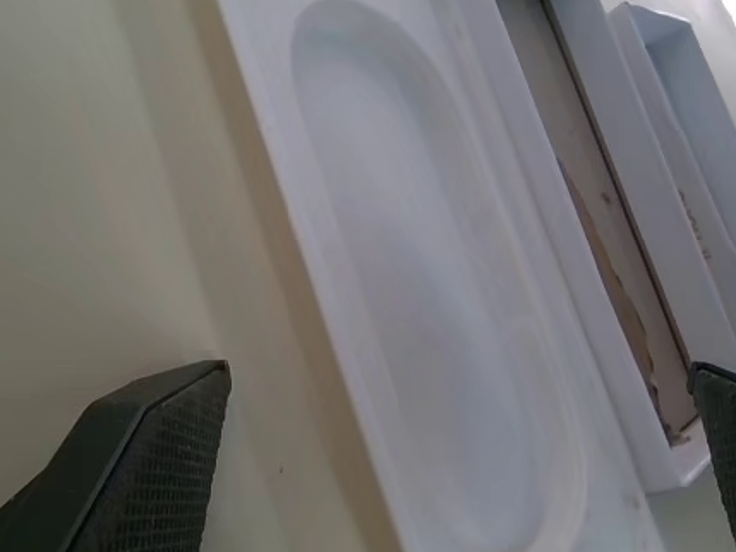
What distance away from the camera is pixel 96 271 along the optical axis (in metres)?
0.11

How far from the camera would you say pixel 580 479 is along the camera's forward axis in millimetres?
172

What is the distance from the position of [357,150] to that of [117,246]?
0.06 m

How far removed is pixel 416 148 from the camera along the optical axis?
0.581 feet

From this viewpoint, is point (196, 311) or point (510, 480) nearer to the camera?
point (196, 311)

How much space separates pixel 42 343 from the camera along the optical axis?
0.10 metres

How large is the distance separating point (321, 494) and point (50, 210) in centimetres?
6.4

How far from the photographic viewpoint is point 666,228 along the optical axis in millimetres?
277

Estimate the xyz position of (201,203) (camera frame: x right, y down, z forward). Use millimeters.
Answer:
(-30, -13, 125)

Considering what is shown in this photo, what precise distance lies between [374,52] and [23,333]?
114 millimetres

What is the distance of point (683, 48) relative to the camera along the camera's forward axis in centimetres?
37.2

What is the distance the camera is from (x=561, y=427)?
0.581ft

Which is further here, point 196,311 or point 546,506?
point 546,506

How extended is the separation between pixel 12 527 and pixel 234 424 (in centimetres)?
5.3

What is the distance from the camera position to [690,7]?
580 mm

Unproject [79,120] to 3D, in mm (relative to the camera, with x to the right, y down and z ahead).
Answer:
(-47, -25, 115)

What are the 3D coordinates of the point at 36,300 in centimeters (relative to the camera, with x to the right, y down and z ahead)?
(-4.7, 0.4, 9.8)

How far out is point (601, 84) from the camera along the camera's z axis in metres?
0.29

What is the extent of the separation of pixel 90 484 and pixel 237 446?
0.05 m

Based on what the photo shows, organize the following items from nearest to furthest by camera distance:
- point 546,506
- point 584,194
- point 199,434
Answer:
point 199,434 < point 546,506 < point 584,194

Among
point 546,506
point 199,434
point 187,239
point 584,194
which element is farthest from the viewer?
point 584,194

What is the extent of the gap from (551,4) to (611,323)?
0.17 meters

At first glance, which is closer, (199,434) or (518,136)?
(199,434)
